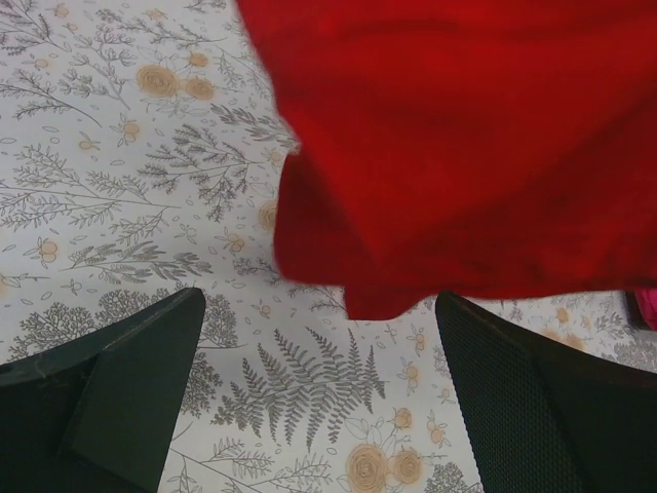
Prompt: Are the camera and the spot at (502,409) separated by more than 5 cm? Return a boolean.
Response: True

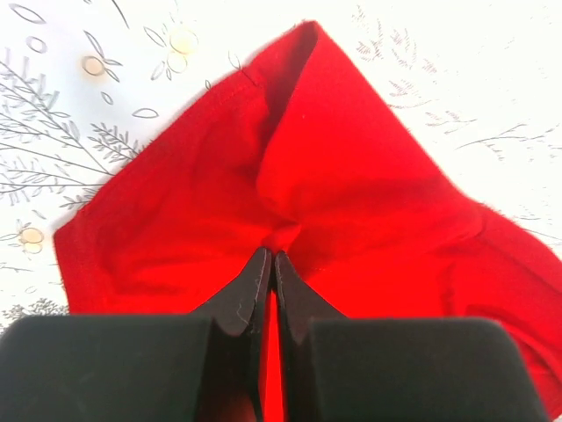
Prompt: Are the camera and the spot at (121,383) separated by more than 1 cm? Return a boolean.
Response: True

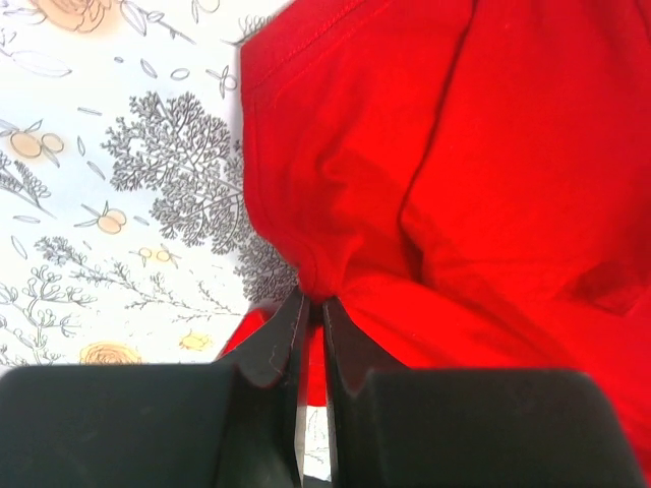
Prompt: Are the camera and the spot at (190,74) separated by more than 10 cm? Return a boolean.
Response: True

